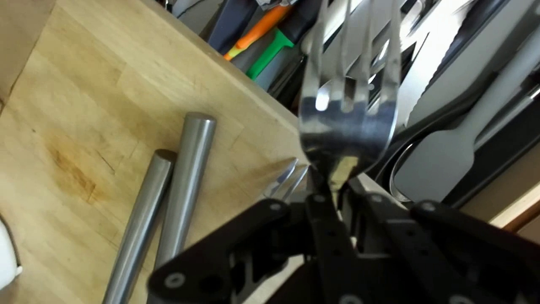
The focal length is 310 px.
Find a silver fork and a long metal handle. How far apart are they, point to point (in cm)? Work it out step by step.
Silver fork: pixel (346, 127), depth ≈ 12.7 cm
Long metal handle: pixel (136, 240), depth ≈ 24.7 cm
Offset in the image plane ≈ 16.0 cm
Depth offset = 24.7 − 12.7 = 12.0 cm
Total distance = √(offset in the image plane² + depth offset²) = √(16.0² + 12.0²) = 20.0 cm
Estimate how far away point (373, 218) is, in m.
0.113
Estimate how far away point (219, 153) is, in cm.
23.5
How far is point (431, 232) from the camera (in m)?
0.114
